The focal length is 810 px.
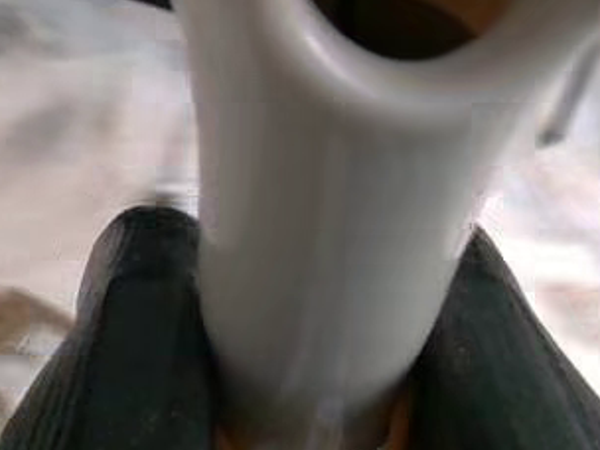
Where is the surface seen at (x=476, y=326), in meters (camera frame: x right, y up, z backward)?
(0.015, -0.009, -0.070)

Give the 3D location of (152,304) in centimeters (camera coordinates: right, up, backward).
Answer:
(-1.3, -0.7, -7.0)

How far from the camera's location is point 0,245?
2.875 feet

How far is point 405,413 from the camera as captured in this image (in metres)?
0.075

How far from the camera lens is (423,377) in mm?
71

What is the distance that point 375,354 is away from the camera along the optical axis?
0.067m

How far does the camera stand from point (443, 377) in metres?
0.067

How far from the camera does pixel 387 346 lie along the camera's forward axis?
67mm

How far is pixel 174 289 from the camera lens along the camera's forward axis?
0.072 metres

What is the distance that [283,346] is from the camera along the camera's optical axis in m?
0.066

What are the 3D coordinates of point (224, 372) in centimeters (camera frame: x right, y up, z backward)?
(-0.7, -1.3, -7.1)

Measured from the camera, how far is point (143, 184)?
1.014 metres
